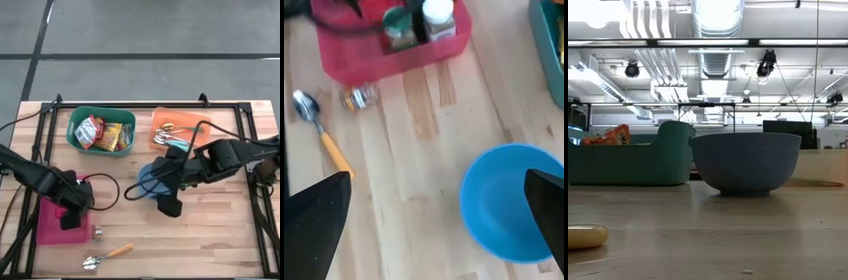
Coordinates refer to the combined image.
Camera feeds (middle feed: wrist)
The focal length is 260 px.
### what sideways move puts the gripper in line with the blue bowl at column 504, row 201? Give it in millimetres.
right: 116

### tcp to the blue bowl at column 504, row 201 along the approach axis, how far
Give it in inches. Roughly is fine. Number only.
9

